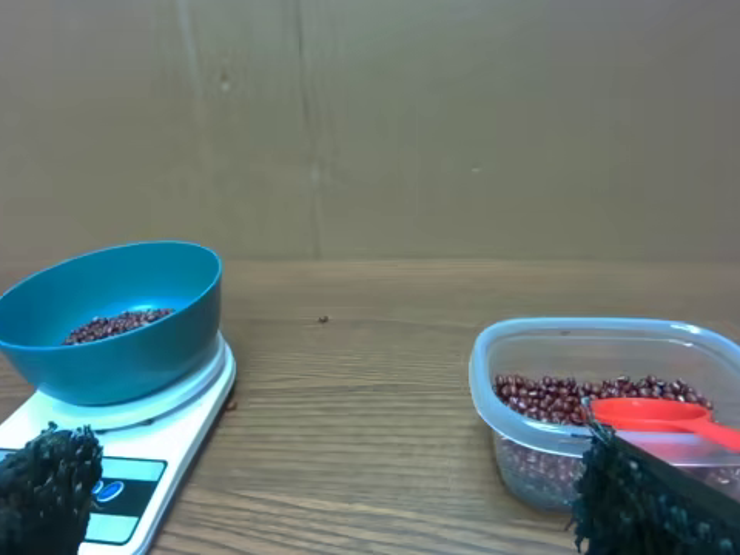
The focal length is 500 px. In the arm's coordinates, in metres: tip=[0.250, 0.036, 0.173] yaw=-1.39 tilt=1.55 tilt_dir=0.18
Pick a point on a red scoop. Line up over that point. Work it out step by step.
Red scoop: at (637, 415)
Going straight down, the gripper lands: below the picture
Gap right in the picture: about 0.147 m
Gap up in the picture: about 0.135 m
Picture right, in the arm's axes = (cos(yaw), sin(yaw)) = (cos(-1.39), sin(-1.39)) = (0.180, -0.984)
Picture up, in the arm's axes = (-sin(yaw), cos(yaw)) = (0.984, 0.180)
Move = gap right * picture right + gap up * picture up = 0.147 * (0.180, -0.984) + 0.135 * (0.984, 0.180) = (0.159, -0.120) m
Target = tip + move = (0.250, 0.036) + (0.159, -0.120) = (0.409, -0.084) m
Length of the move = sqrt(0.159^2 + (-0.120)^2) = 0.199 m
Already lined up (within 0.02 m)? 0.199 >= 0.02, so no
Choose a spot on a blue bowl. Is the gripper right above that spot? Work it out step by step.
Blue bowl: at (161, 275)
Going straight down, the gripper lands: below the picture
Gap right in the picture: about -0.176 m
Gap up in the picture: about 0.334 m
Picture right, in the arm's axes = (cos(yaw), sin(yaw)) = (cos(-1.39), sin(-1.39)) = (0.180, -0.984)
Picture up, in the arm's axes = (-sin(yaw), cos(yaw)) = (0.984, 0.180)
Move = gap right * picture right + gap up * picture up = -0.176 * (0.180, -0.984) + 0.334 * (0.984, 0.180) = (0.297, 0.233) m
Target = tip + move = (0.250, 0.036) + (0.297, 0.233) = (0.547, 0.269) m
Length of the move = sqrt(0.297^2 + 0.233^2) = 0.377 m
Lined up (within 0.02 m)? 0.377 >= 0.02, so no
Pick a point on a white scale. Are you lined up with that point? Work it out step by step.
White scale: at (154, 429)
Going straight down, the gripper lands: below the picture
Gap right in the picture: about -0.144 m
Gap up in the picture: about 0.191 m
Picture right, in the arm's axes = (cos(yaw), sin(yaw)) = (cos(-1.39), sin(-1.39)) = (0.180, -0.984)
Picture up, in the arm's axes = (-sin(yaw), cos(yaw)) = (0.984, 0.180)
Move = gap right * picture right + gap up * picture up = -0.144 * (0.180, -0.984) + 0.191 * (0.984, 0.180) = (0.162, 0.176) m
Target = tip + move = (0.250, 0.036) + (0.162, 0.176) = (0.412, 0.212) m
Length of the move = sqrt(0.162^2 + 0.176^2) = 0.239 m
Lined up (within 0.02 m)? 0.239 >= 0.02, so no
